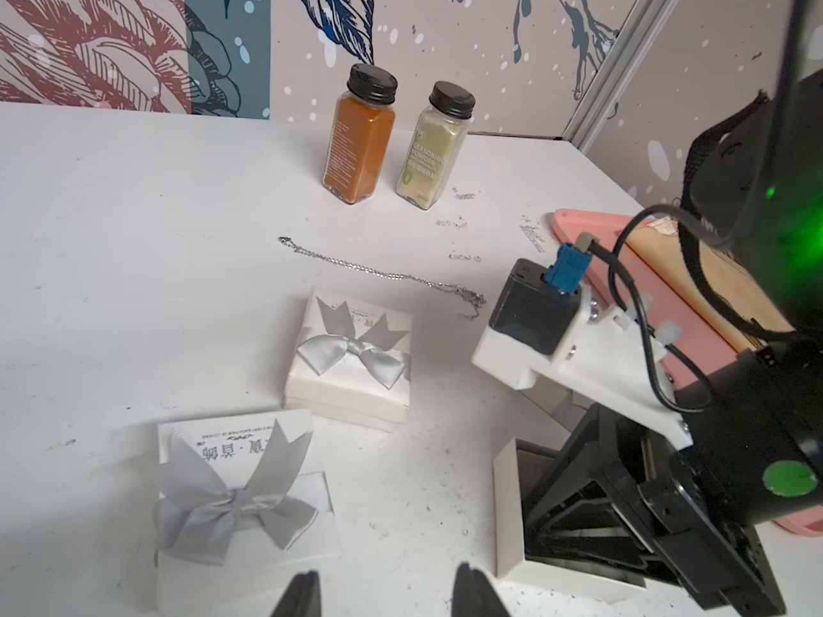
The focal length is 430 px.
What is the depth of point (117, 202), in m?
0.34
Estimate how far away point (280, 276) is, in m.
0.34
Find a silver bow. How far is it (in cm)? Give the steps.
Pixel: (203, 512)
Edge pixels: (160, 502), (289, 488)
Apparent size = √((289 - 160)² + (502 - 488)²) = 130 px
Real size ≈ 5.4 cm
Distance from the camera = focal length · real size / apparent size = 430 · 5.4 / 130 = 17.9 cm
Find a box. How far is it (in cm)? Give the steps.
Pixel: (343, 392)
Edge pixels: (341, 420), (369, 304)
Apparent size = √((369 - 341)² + (420 - 304)²) = 119 px
Real size ≈ 7.6 cm
Distance from the camera = focal length · real size / apparent size = 430 · 7.6 / 119 = 27.5 cm
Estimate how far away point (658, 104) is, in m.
0.68
